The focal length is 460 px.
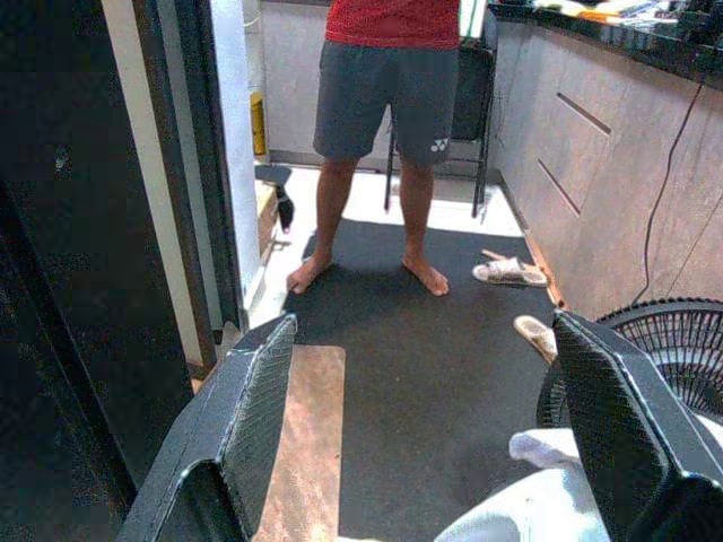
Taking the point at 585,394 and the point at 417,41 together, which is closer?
the point at 585,394

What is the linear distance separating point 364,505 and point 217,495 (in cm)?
95.4

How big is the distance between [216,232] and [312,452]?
53.3 centimetres

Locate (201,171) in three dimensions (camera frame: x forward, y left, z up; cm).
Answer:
(97.9, 35.0, 21.1)

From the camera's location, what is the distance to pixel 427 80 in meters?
1.15

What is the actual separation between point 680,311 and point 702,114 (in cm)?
58.6

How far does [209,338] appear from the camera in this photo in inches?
42.57

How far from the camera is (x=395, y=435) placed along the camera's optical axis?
1.05 metres

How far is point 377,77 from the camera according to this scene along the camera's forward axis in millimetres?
1143

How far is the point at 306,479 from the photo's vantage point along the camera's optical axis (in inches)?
37.51

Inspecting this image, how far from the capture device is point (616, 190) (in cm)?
117.8

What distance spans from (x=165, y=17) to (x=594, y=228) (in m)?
1.12

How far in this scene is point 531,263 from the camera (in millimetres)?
1661

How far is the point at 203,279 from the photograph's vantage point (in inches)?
41.57

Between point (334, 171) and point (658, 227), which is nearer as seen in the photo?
point (658, 227)

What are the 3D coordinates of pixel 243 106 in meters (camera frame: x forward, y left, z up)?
(1.093, 0.292, 0.387)

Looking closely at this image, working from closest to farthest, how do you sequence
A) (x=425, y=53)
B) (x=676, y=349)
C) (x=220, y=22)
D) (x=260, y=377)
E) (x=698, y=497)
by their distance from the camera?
(x=698, y=497) < (x=260, y=377) < (x=676, y=349) < (x=220, y=22) < (x=425, y=53)

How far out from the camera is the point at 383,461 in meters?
1.00

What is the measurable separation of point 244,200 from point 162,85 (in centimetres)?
41.6

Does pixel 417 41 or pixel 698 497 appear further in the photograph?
pixel 417 41

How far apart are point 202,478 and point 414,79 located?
1.20m

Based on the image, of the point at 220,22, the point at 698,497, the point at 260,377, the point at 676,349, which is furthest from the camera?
the point at 220,22

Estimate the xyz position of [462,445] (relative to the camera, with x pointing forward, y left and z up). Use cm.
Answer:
(104.5, -21.5, -39.5)
